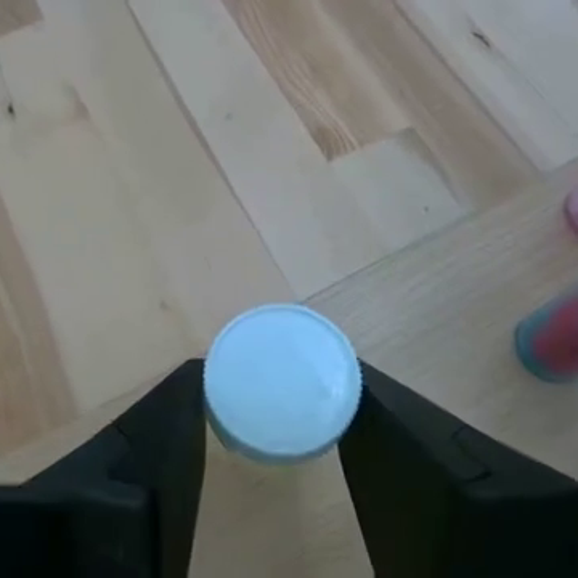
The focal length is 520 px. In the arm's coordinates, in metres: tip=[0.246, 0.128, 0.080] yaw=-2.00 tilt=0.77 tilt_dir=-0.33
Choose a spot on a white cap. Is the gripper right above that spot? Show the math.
White cap: pixel (283, 382)
Where the gripper would land: (274, 380)
Gap right in the image ≈ 0.002 m
Gap up in the image ≈ -0.006 m
Image right, in the arm's axes = (cos(yaw), sin(yaw)) = (cos(-2.00), sin(-2.00)) = (-0.416, -0.909)
Image up, in the arm's axes = (-sin(yaw), cos(yaw)) = (0.909, -0.416)
Move = gap right × image right + gap up × image up = 0.002 × (-0.416, -0.909) + (-0.006) × (0.909, -0.416) = (-0.006, 0.001) m
New position = tip + move = (0.246, 0.128) + (-0.006, 0.001) = (0.240, 0.129) m
Distance to move = √((-0.006)² + 0.001²) = 0.006 m
Lined up (within 0.02 m)? 0.006 < 0.02, so yes
